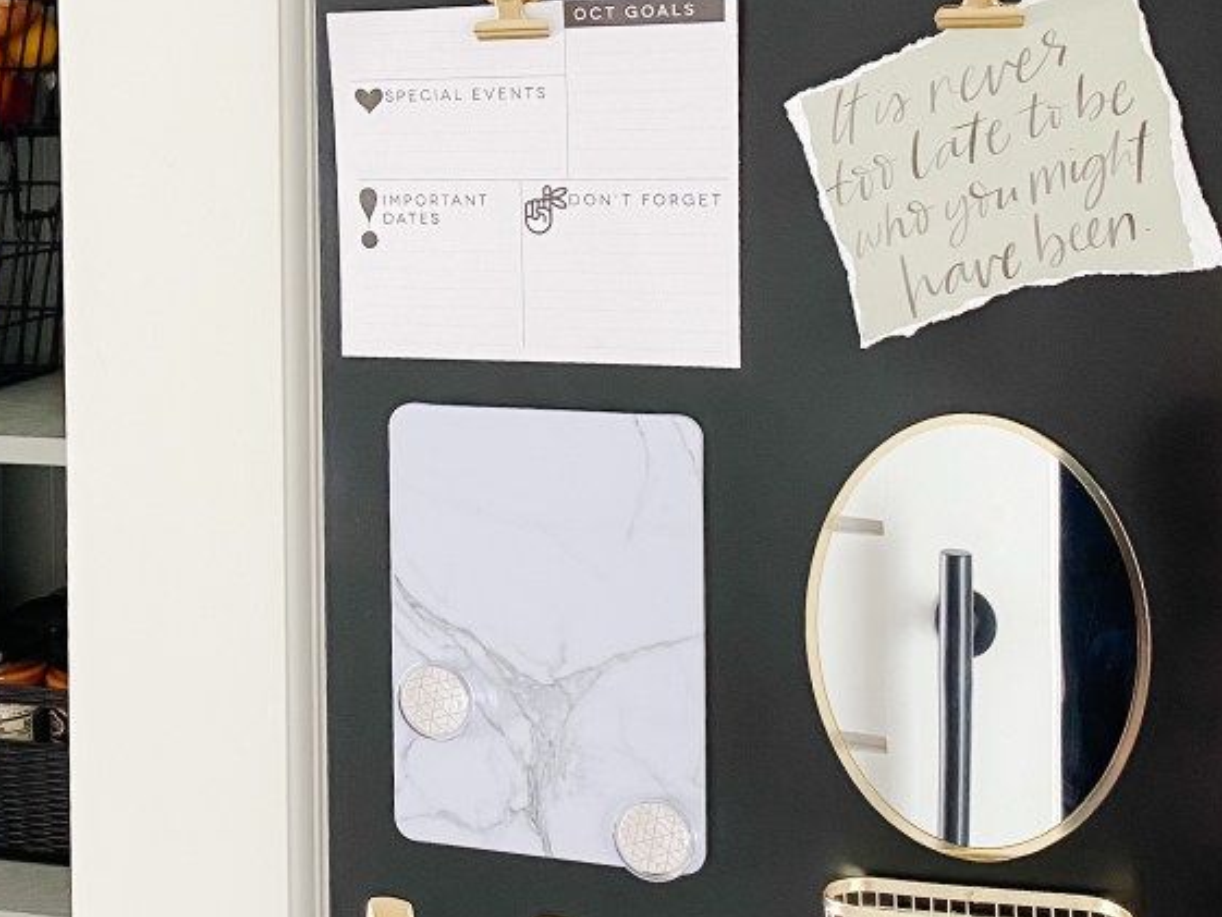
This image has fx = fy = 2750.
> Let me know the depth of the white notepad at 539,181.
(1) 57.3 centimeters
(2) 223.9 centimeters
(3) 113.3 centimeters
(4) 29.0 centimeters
(3)
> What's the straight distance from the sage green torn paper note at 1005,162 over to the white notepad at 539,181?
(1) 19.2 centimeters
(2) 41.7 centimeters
(1)
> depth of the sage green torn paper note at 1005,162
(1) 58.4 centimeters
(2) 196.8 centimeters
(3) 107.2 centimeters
(3)
